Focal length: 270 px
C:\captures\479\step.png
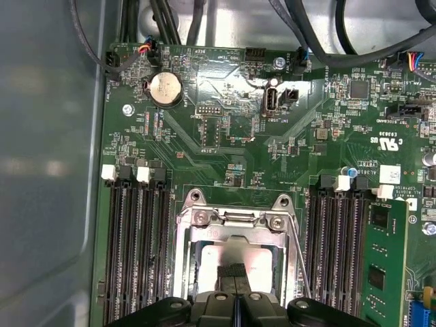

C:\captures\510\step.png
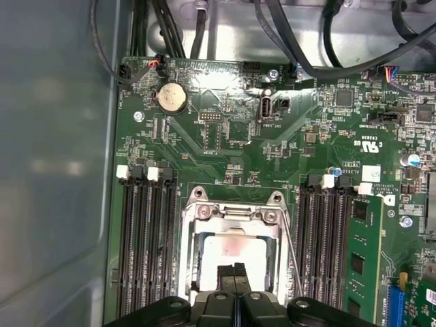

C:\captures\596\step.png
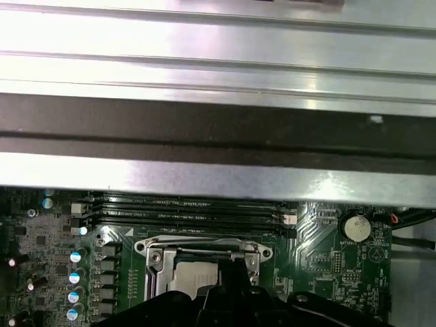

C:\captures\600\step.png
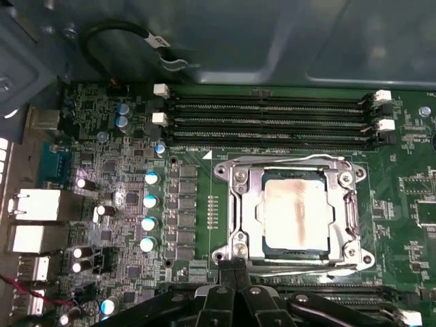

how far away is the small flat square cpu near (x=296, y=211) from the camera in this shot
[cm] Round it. 17 cm
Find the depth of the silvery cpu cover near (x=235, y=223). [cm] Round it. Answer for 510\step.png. 19 cm
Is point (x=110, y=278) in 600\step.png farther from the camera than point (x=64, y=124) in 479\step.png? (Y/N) Y
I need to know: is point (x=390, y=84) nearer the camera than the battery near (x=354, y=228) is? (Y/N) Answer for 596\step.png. N
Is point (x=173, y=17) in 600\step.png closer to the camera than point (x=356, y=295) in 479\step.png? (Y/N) Y
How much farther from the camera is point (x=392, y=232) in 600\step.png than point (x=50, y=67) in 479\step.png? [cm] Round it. 5 cm
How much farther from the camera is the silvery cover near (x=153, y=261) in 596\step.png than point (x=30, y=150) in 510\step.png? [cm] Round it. 8 cm
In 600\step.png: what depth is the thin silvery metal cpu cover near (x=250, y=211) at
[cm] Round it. 17 cm
